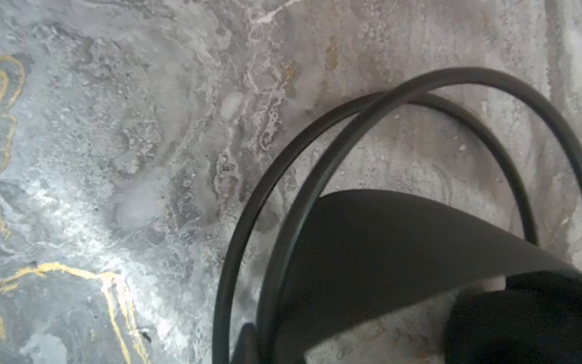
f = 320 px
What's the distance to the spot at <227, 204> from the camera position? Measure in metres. 0.13 metres
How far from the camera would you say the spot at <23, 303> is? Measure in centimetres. 11 centimetres
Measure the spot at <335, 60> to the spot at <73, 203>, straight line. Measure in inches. 4 inches
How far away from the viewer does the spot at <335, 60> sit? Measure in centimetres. 13 centimetres
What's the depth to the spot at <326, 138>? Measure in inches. 6 inches
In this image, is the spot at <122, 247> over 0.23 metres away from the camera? no
